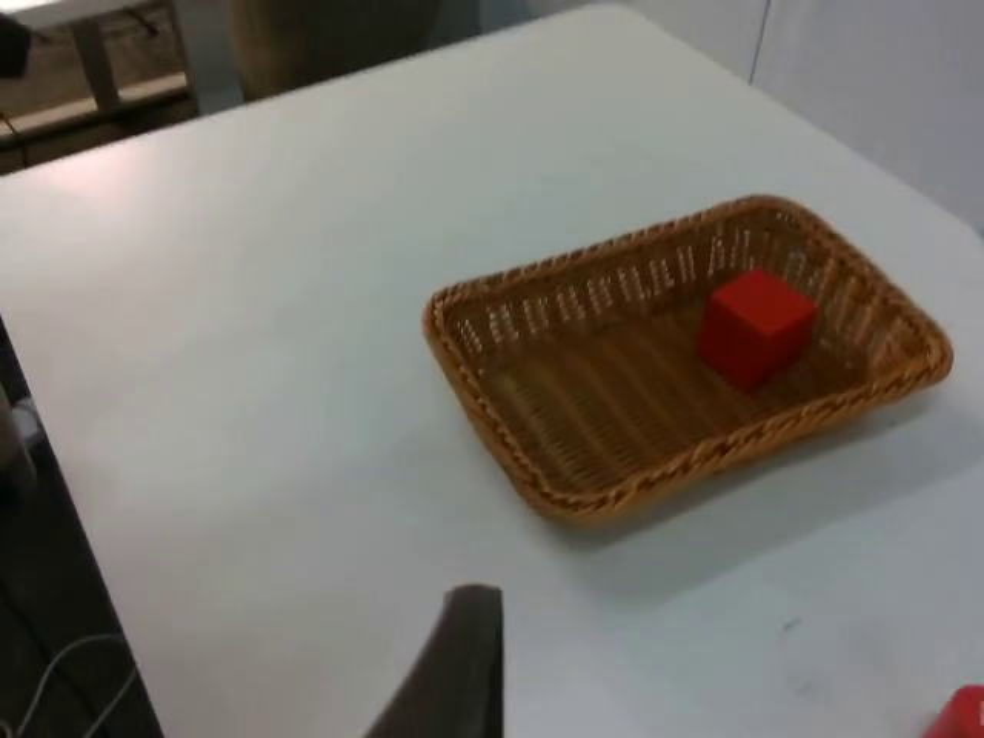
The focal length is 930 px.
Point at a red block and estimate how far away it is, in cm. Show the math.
Pixel: (757, 326)
Endpoints: (721, 372), (784, 285)
Apparent size = sqrt((784 - 721)**2 + (372 - 285)**2) = 107 px
Real size ~ 6.8 cm
Distance from the camera = focal length * real size / apparent size = 930 * 6.8 / 107 = 59.1 cm
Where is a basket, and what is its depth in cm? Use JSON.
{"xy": [565, 352], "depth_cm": 63.6}
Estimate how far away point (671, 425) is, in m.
0.594
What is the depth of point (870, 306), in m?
0.619
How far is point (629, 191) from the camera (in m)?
0.792
